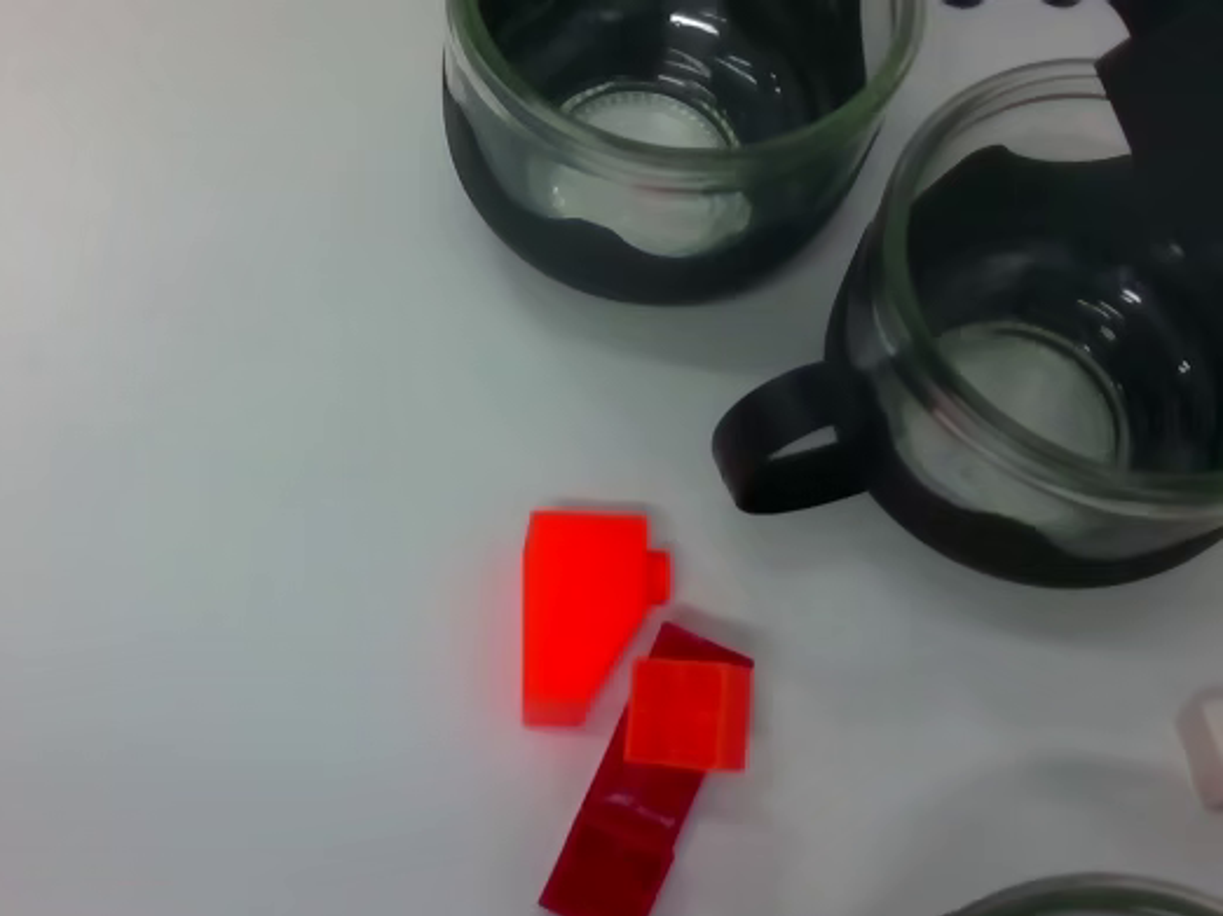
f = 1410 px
Side to side, the width of the red block at x=596, y=575 is about 2 centimeters.
The image puts the red block at x=596, y=575 at a depth of 23 centimeters.
The estimated length of the red block at x=596, y=575 is 3 centimeters.
